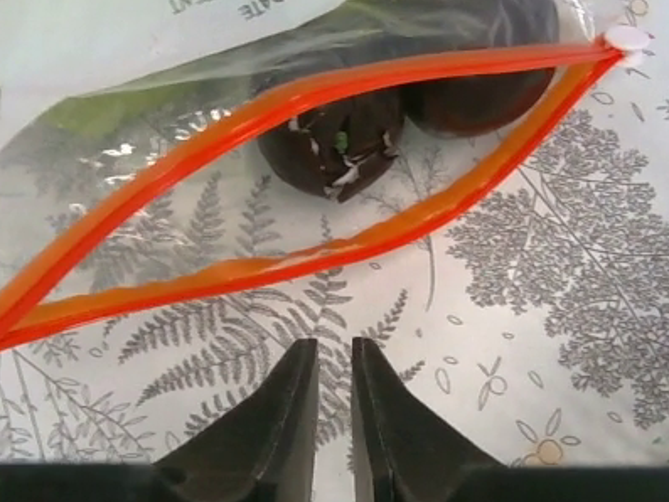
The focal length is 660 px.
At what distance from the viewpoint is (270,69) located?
188mm

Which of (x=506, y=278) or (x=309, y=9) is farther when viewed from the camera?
(x=506, y=278)

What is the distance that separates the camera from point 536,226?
0.860 ft

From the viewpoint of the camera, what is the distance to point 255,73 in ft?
0.61

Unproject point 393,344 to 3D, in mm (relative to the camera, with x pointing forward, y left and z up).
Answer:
(255, -23, -36)

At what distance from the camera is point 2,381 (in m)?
0.26

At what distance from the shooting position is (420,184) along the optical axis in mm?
266

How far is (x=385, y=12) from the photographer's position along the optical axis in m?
0.20

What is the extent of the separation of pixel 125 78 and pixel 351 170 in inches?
3.39

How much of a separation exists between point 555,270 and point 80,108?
18.1 cm

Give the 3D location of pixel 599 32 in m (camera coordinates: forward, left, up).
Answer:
(0.269, -0.107, 0.089)

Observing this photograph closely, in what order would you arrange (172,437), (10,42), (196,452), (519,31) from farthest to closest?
(172,437) → (519,31) → (10,42) → (196,452)

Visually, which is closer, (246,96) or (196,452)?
(196,452)

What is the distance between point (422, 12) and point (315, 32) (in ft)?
0.11

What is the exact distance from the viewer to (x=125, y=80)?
6.88 inches

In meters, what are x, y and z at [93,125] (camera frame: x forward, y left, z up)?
(0.177, 0.064, 0.033)

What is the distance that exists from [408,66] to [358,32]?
1.9cm

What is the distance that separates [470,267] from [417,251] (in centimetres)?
2.2

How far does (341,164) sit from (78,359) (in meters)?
0.13

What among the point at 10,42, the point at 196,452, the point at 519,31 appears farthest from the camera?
the point at 519,31

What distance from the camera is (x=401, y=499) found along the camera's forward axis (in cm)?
6.3

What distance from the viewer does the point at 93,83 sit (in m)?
0.17
